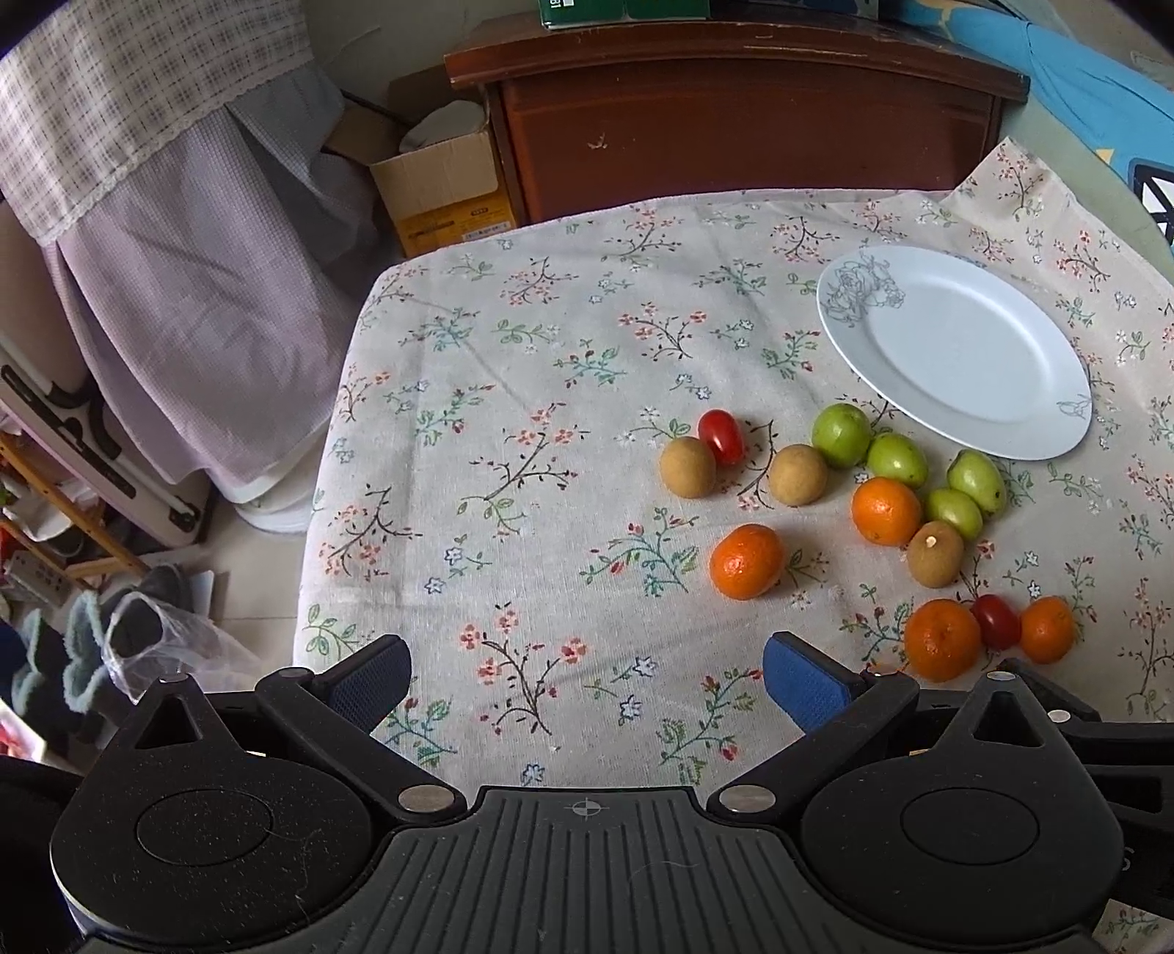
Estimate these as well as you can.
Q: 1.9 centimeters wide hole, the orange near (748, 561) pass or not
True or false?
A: false
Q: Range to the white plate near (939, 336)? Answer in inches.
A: It's about 11.5 inches away.
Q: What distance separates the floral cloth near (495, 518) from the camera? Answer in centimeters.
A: The depth is 26.3 centimeters.
